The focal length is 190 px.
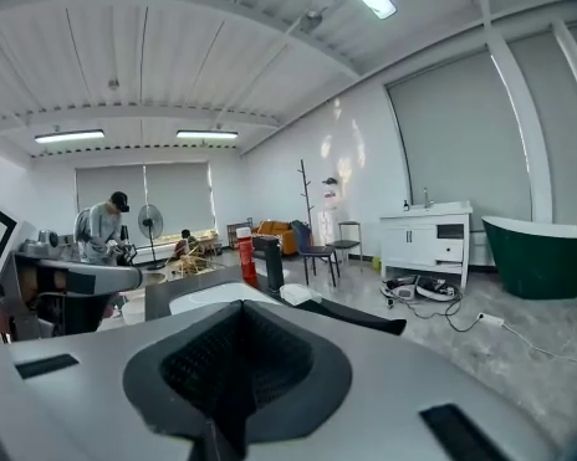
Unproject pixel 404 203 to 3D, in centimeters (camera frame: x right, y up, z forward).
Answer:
(156.4, 33.2, 241.3)

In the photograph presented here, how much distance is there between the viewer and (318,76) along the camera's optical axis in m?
2.402

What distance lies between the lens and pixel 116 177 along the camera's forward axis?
305.6 centimetres

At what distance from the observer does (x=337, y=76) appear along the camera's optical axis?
2454mm

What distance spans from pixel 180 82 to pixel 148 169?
2.605 m

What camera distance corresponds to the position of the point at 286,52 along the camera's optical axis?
5.859 ft

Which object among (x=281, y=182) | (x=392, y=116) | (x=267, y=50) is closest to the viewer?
(x=267, y=50)

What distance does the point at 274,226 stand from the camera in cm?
443.1

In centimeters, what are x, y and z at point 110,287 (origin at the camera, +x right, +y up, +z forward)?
(-16.6, -6.1, 12.7)

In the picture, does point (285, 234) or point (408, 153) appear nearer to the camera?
point (408, 153)

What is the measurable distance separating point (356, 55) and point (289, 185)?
8.752 ft

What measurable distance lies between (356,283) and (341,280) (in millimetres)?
222

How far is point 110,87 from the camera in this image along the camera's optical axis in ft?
4.269

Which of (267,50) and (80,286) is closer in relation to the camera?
(80,286)

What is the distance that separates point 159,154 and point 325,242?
423.3cm

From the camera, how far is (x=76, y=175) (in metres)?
2.423

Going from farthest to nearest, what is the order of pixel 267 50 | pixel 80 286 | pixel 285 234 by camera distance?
pixel 285 234
pixel 267 50
pixel 80 286

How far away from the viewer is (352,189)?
3.008 metres

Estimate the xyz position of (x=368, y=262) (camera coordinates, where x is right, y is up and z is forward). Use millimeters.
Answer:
(1270, -514, 2981)

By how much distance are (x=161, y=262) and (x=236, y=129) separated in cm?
353.8

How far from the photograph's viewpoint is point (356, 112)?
8.719 feet

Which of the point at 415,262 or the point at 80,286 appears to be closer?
the point at 80,286

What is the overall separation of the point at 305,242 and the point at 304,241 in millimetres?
46
